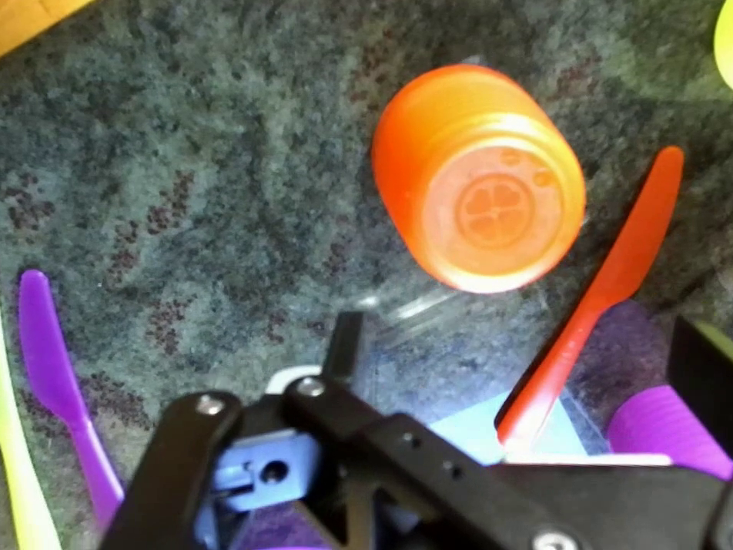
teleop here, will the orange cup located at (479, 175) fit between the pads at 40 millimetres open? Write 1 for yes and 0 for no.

0

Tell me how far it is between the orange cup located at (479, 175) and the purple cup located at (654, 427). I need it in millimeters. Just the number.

175

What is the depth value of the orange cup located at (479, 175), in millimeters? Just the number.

164

